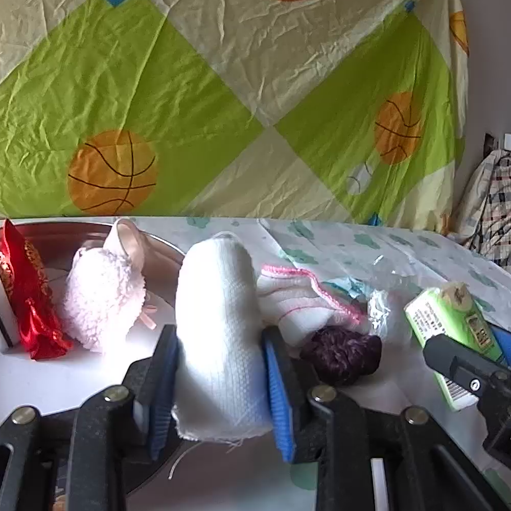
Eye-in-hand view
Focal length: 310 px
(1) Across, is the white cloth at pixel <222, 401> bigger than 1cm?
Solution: yes
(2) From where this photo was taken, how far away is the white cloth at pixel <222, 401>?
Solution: 9.4cm
